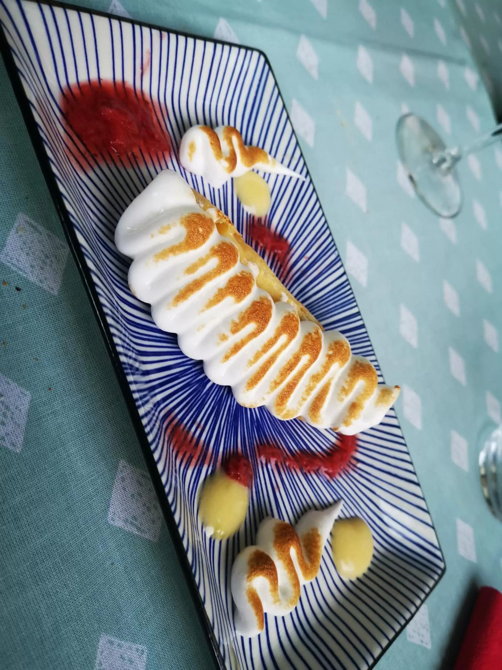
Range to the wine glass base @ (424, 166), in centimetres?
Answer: ~42.1 cm
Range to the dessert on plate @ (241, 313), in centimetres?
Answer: ~24.4 cm
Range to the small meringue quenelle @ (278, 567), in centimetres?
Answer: ~24.3 cm
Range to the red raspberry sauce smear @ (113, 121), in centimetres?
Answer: ~23.7 cm
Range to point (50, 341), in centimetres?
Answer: ~21.9 cm
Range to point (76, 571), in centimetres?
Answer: ~20.8 cm
